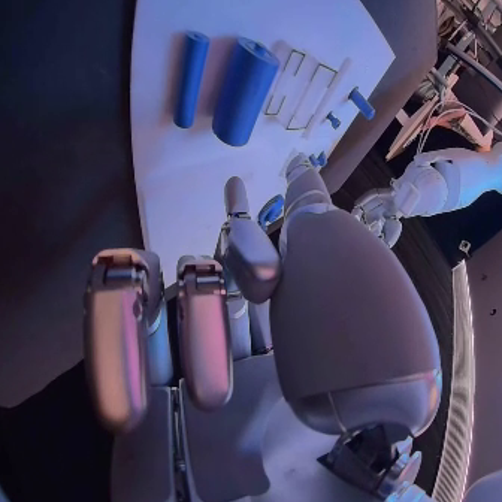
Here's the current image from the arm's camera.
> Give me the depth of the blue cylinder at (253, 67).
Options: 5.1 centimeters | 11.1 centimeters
11.1 centimeters
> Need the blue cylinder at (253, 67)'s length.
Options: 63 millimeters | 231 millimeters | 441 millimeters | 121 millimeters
63 millimeters
